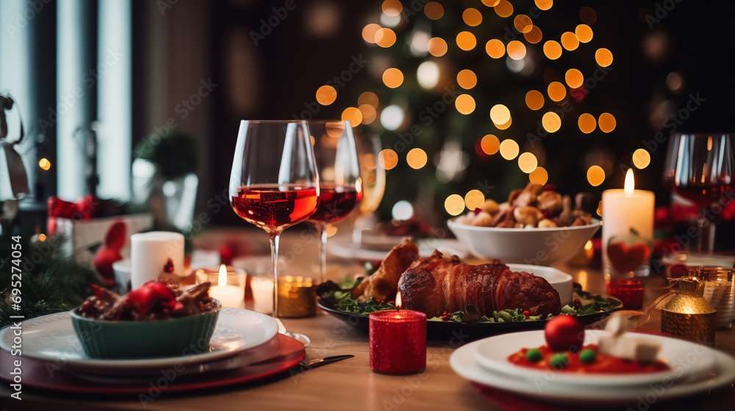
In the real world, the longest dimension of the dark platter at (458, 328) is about 33 cm.
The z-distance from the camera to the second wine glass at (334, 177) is 130 cm.
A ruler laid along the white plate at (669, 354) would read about 21 cm.
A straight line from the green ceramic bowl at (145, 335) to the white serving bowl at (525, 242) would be 55 cm long.
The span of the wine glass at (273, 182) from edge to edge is 10 cm.
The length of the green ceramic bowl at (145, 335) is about 12 cm.
